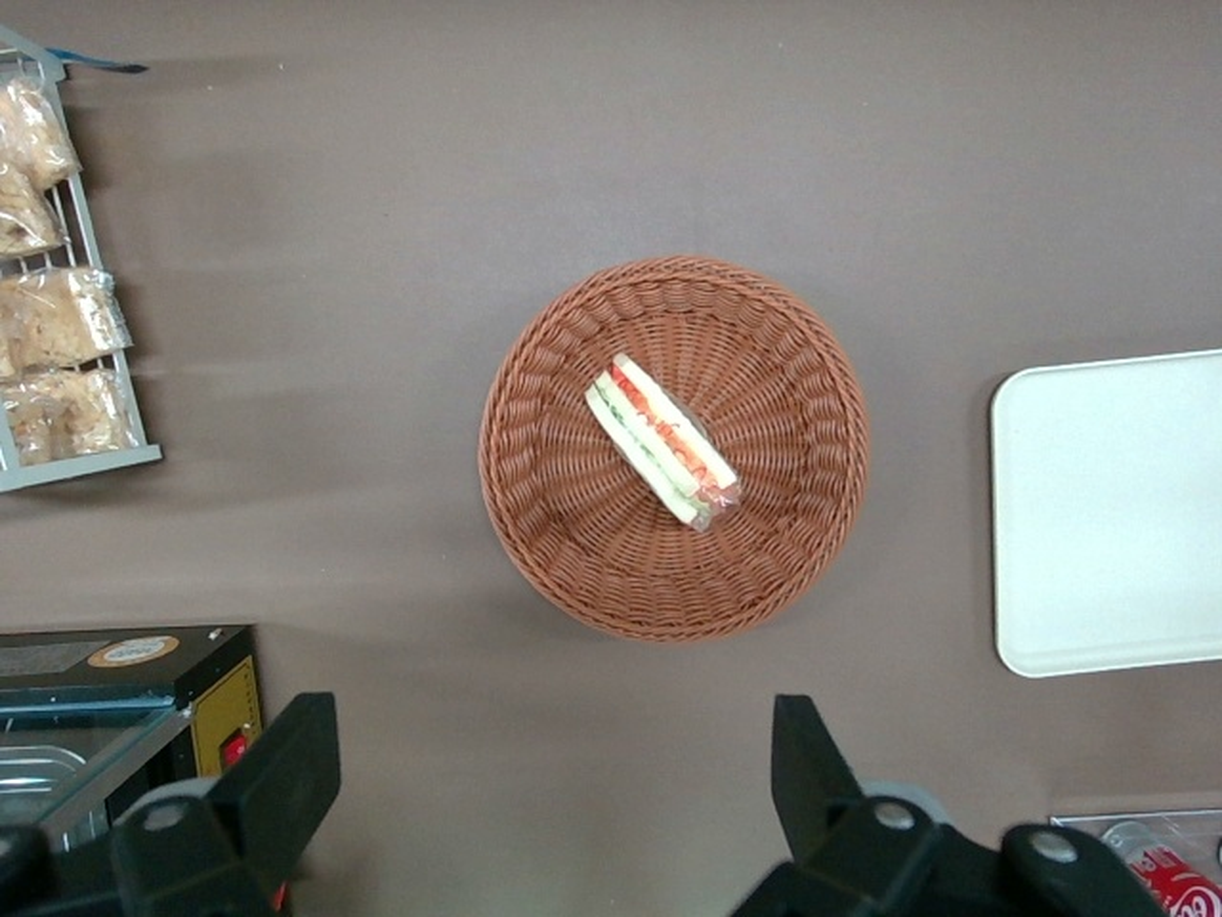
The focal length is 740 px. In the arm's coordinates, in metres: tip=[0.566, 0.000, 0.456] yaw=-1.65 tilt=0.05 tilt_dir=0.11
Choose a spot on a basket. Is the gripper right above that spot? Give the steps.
Basket: at (552, 553)
Where the gripper would land: (603, 469)
Offset right in the image ≈ -0.042 m
Offset up in the image ≈ -0.066 m
Image right, in the arm's axes = (cos(yaw), sin(yaw)) = (cos(-1.65), sin(-1.65)) = (-0.079, -0.997)
Image up, in the arm's axes = (-sin(yaw), cos(yaw)) = (0.997, -0.079)
Move = offset right × image right + offset up × image up = -0.042 × (-0.079, -0.997) + (-0.066) × (0.997, -0.079) = (-0.062, 0.047) m
Target = tip + move = (0.566, 0.000) + (-0.062, 0.047) = (0.504, 0.047) m
Distance to move = √((-0.062)² + 0.047²) = 0.078 m
Lined up (within 0.02 m)? 0.078 ≥ 0.02, so no
